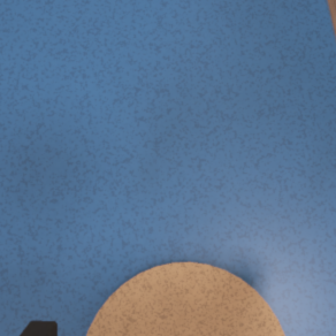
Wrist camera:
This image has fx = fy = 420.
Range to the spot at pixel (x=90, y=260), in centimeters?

The depth is 20.2 cm.

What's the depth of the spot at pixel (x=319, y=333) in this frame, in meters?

0.193 m.

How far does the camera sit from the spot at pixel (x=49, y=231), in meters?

Around 0.205 m.

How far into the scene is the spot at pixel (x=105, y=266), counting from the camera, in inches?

7.9 in or so.

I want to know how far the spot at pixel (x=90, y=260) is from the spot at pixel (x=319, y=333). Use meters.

My estimate is 0.112 m.

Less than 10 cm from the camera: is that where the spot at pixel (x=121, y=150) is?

no

